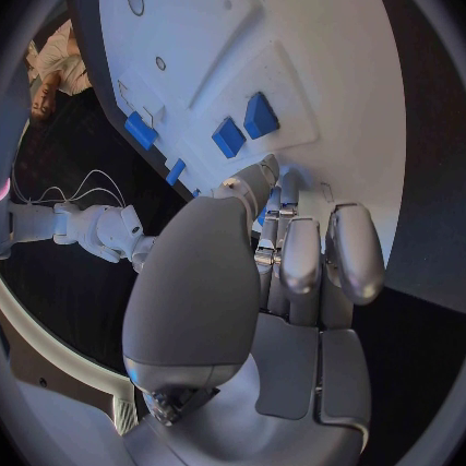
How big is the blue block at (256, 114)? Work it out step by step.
Physical span ≈ 1.9 cm
Edge pixels: (249, 100), (266, 133)
Span in pixels = sqrt((266 - 249)^2 + (133 - 100)^2) = 37 px
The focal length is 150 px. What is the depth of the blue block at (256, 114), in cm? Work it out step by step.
Distance = focal length * physical span / span in pixels = 150 * 1.9 / 37 = 7.7 cm
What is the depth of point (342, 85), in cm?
4.5
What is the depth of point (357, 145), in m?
0.062
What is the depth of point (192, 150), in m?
0.188
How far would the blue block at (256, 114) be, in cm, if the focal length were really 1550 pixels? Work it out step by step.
Distance = focal length * physical span / span in pixels = 1550 * 1.9 / 37 = 79.6 cm
